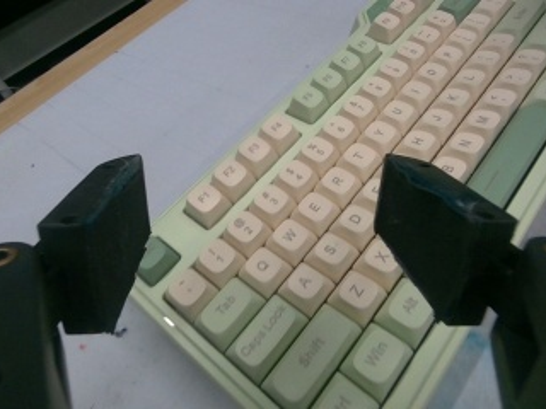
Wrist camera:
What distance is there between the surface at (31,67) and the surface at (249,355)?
Somewhere around 65.6 inches.

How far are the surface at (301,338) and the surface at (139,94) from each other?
Around 10.2 inches, point to point.

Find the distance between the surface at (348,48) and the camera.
Around 9.3 inches.

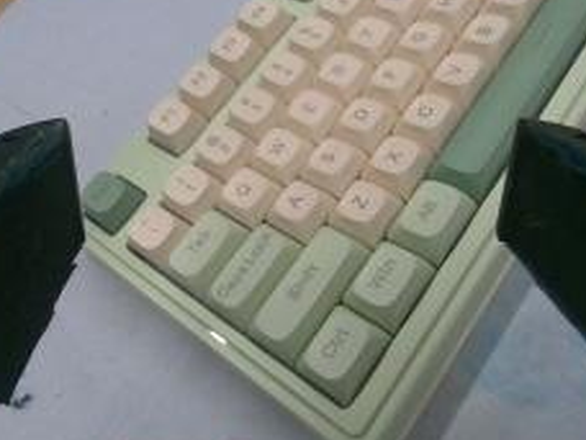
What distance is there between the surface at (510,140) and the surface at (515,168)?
Somewhere around 3.0 inches.

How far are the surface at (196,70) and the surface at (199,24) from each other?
Around 3.7 inches, point to point.

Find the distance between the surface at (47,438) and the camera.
Around 7.9 inches.

